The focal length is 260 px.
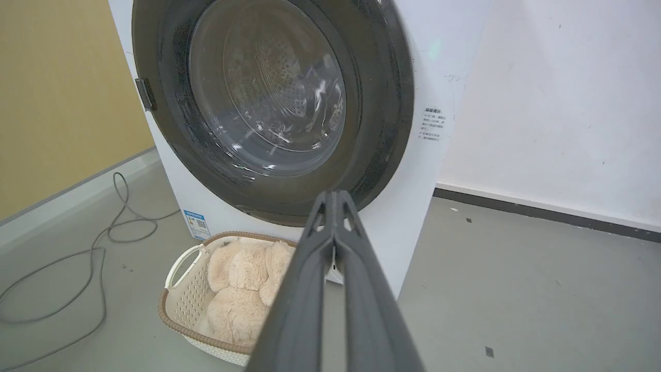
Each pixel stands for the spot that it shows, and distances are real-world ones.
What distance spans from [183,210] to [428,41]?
2.274 ft

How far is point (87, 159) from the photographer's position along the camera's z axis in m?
0.92

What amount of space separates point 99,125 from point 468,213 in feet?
4.65

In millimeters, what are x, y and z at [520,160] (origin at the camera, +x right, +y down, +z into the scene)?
(639, -82, 819)

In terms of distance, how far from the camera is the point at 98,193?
3.240ft

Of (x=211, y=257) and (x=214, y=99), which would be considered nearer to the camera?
(x=214, y=99)

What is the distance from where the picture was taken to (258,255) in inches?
21.42

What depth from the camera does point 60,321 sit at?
0.57 m

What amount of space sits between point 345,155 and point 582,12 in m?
0.74

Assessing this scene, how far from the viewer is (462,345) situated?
554 millimetres

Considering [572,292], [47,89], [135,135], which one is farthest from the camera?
[135,135]

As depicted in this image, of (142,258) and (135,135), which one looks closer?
(142,258)

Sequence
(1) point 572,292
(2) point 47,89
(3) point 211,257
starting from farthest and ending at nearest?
(2) point 47,89
(1) point 572,292
(3) point 211,257

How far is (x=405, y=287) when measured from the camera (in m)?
0.68

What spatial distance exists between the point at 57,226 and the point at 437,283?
1.24 m

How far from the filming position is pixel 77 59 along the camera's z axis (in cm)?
80.0

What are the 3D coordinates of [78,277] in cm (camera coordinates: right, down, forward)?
(-69.2, 25.5, 67.1)

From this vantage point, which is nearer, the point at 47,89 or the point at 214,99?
the point at 214,99

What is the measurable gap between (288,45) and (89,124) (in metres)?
0.95

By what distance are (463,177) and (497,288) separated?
0.39m

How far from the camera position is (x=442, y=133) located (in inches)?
14.13

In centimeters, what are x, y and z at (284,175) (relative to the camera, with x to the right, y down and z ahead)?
(-8.3, -1.8, 48.9)

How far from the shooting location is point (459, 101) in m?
0.33
